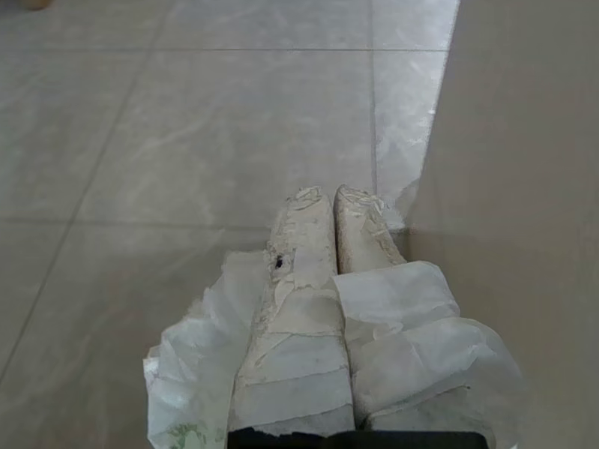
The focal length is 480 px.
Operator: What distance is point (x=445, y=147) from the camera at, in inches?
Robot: ~24.7 inches.
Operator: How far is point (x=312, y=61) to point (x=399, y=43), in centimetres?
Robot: ~24.6 centimetres.
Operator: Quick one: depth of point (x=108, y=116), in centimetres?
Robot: ~117.5 centimetres.
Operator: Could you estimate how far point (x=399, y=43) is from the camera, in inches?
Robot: ~52.2 inches.
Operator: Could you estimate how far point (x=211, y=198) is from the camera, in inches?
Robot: ~39.2 inches.
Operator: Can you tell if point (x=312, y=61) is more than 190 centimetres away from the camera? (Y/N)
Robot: N.
